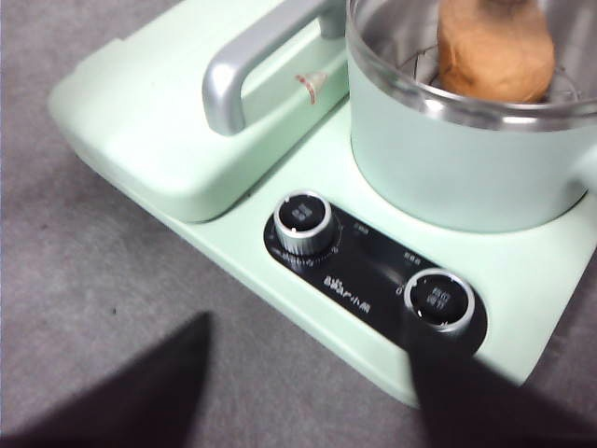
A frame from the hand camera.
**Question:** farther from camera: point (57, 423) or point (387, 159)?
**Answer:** Point (387, 159).

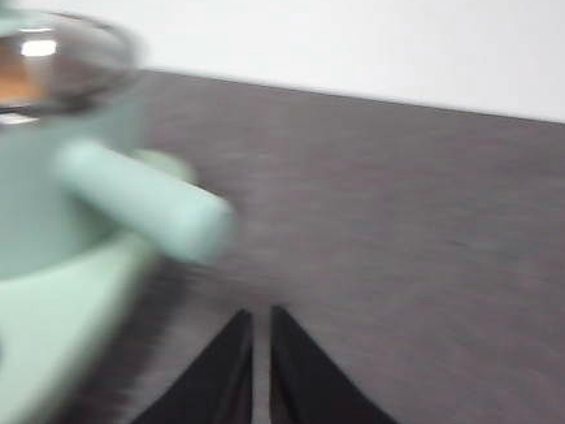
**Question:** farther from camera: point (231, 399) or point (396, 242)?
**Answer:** Point (396, 242).

